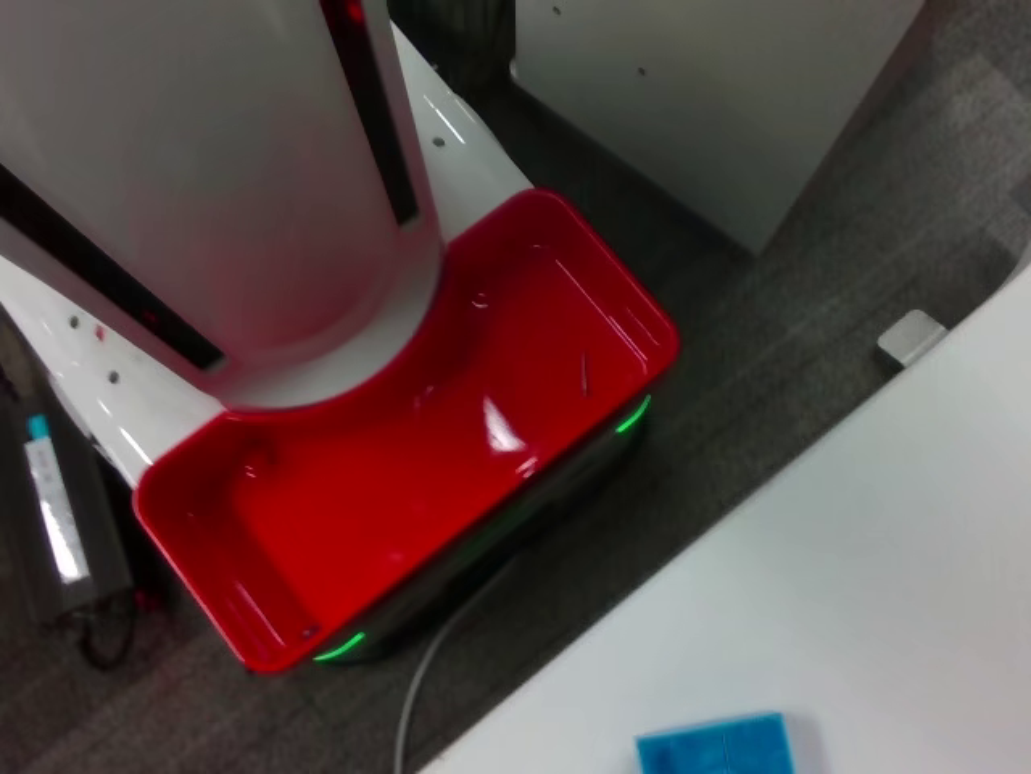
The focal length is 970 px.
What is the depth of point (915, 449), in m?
0.227
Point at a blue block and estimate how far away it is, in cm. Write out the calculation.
Location: (717, 747)
Edges: (637, 743), (790, 743)
Apparent size = 790 − 637 = 153 px
Actual size ≈ 3.2 cm
Distance = focal length × actual size / apparent size = 970 × 3.2 / 153 = 20.3 cm
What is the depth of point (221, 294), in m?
0.512
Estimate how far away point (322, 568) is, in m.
0.699
